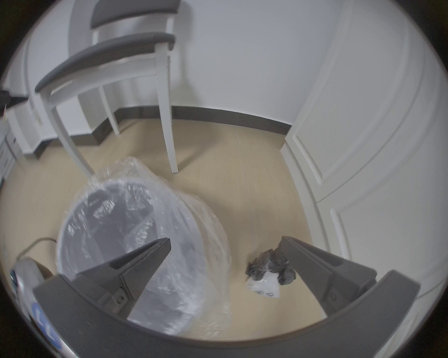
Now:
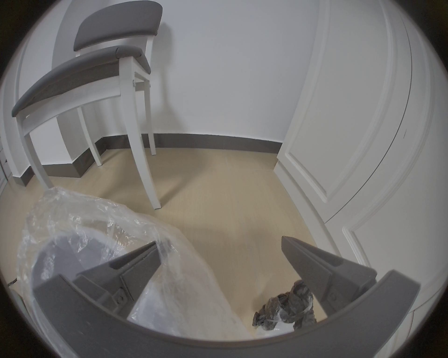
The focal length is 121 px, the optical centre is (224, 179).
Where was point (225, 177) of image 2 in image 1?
[235, 151]
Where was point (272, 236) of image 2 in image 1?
[270, 206]
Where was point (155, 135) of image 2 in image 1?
[172, 107]
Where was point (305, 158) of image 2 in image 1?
[309, 143]
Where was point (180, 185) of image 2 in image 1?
[195, 154]
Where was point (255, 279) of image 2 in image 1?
[251, 238]
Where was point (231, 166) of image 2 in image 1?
[241, 141]
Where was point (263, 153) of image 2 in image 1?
[273, 133]
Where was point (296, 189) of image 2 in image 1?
[297, 170]
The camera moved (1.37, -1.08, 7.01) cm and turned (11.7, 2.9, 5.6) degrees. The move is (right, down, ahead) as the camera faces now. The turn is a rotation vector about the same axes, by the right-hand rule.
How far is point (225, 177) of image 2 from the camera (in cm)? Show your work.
Same point in image 1: (235, 151)
Lens distortion: small
With the camera's turn undone = (235, 151) rotated by (-11.7, -2.9, -5.6) degrees = (227, 176)
Shift in x = 227 - 225 = 2 px, too small to triangulate
Depth by eye ~ 56.2 cm
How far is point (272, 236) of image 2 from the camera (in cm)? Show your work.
Same point in image 1: (270, 206)
Lens distortion: too large to triangulate
Depth by eye ~ 36.6 cm
